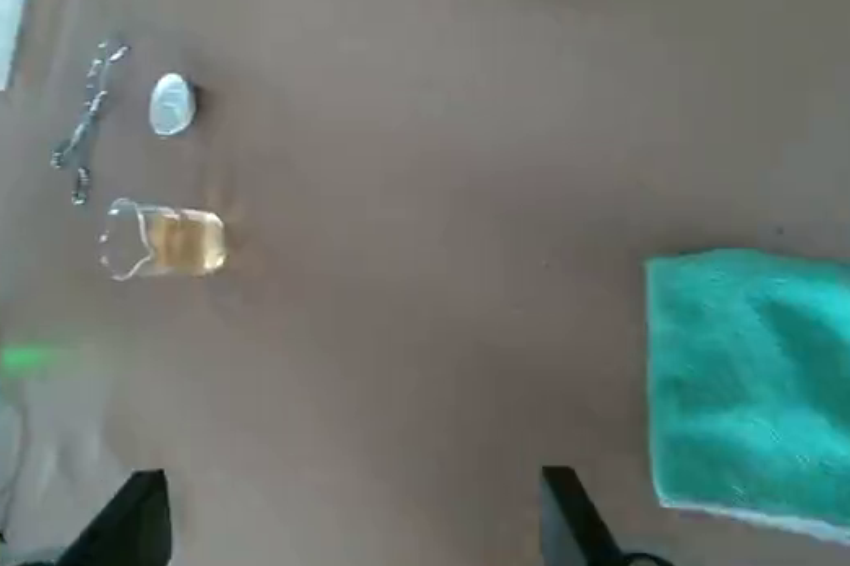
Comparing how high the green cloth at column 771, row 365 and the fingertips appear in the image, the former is higher.
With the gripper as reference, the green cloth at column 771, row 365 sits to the right.
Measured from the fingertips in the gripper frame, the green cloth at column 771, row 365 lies 20.7 cm right, 2.7 cm down and 17.5 cm forward.
